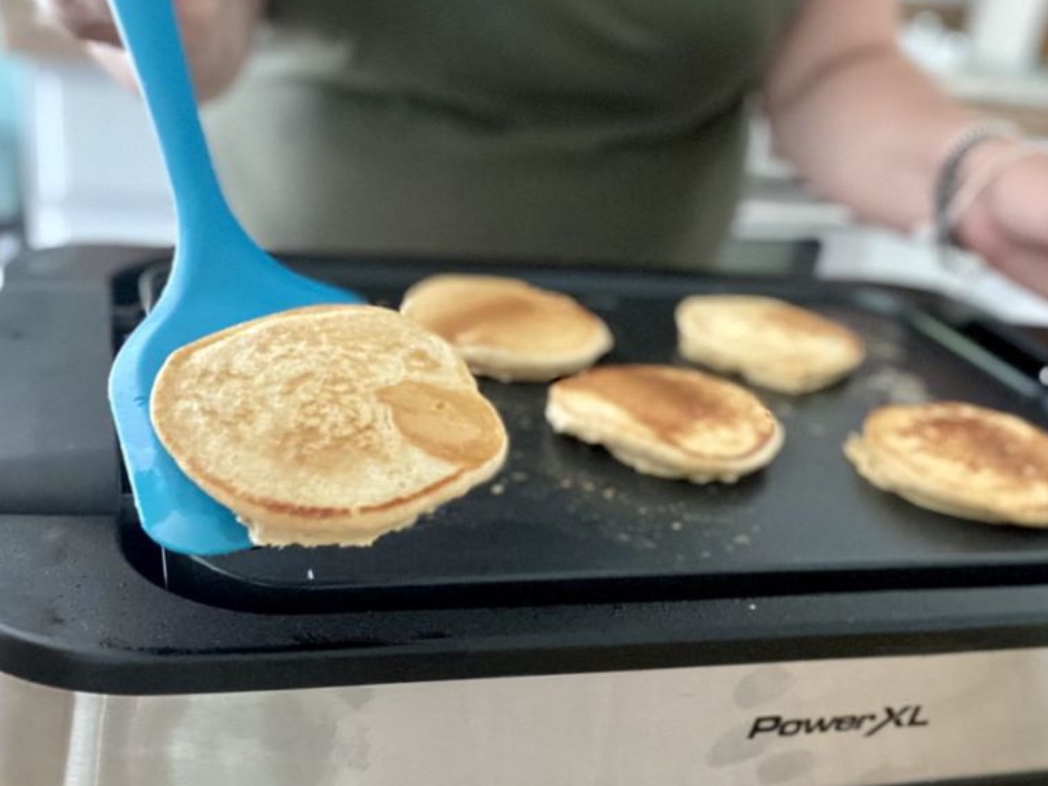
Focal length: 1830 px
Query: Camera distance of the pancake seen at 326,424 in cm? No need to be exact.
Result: ~47cm
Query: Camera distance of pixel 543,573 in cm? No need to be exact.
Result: ~52cm
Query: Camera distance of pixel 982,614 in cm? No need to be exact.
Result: ~51cm
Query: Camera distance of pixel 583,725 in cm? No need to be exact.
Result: ~49cm
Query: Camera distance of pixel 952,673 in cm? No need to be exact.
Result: ~51cm
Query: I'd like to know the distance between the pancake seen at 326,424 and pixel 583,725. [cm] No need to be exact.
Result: ~11cm
